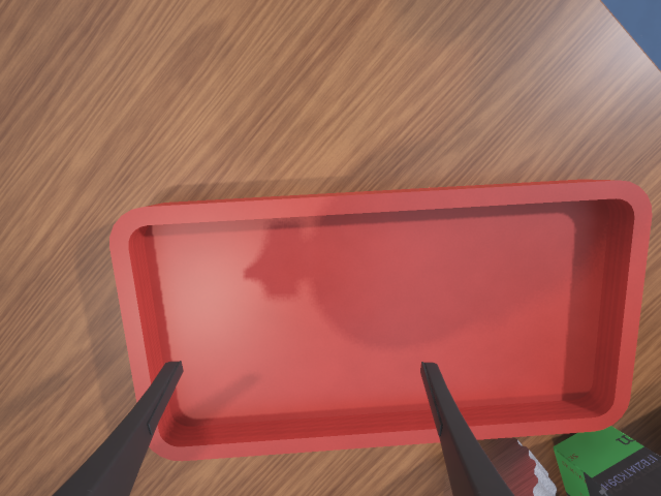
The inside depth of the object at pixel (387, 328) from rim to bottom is 0.6 in.
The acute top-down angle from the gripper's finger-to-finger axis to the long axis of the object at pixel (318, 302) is 3 deg.
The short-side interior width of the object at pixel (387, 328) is 4.0 in.
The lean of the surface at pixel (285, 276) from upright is 90 deg.
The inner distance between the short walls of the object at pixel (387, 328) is 8.3 in.
